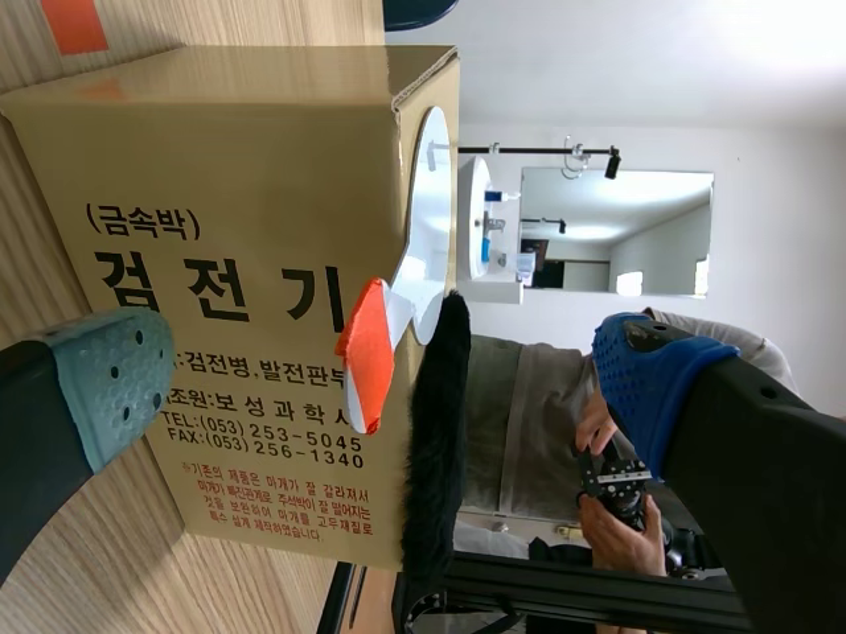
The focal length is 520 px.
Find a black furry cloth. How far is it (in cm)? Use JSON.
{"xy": [436, 452], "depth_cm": 16.2}
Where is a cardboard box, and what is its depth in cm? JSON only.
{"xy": [225, 184], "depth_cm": 12.3}
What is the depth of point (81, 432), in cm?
9.0
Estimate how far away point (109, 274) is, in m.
0.145
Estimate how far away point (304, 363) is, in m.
0.149
